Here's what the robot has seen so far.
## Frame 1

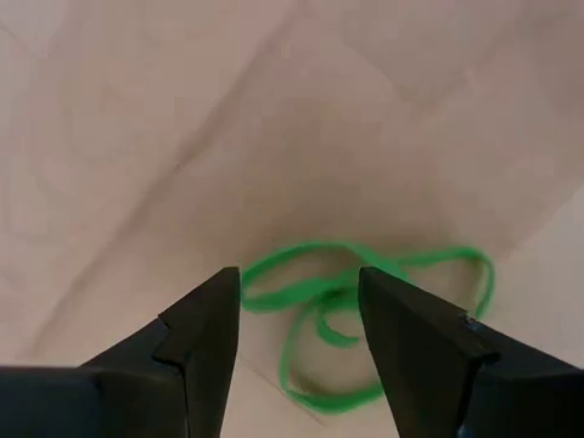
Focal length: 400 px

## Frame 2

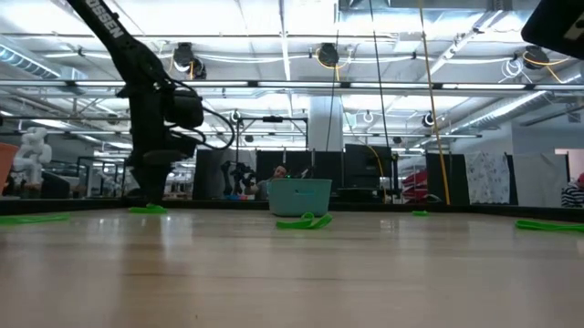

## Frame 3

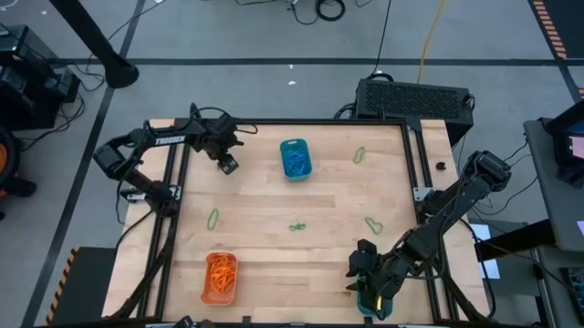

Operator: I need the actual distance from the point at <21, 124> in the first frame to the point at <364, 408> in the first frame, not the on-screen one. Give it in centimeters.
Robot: approximately 13.5 cm
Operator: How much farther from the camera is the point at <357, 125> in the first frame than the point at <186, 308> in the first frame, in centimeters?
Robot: approximately 3.4 cm
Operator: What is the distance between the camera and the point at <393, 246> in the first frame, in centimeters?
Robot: approximately 11.6 cm
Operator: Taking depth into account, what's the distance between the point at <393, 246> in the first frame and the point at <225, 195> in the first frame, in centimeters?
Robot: approximately 5.1 cm
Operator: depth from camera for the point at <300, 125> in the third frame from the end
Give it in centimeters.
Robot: approximately 10.9 cm
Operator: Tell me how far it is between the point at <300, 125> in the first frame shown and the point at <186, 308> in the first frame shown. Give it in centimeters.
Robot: approximately 5.9 cm
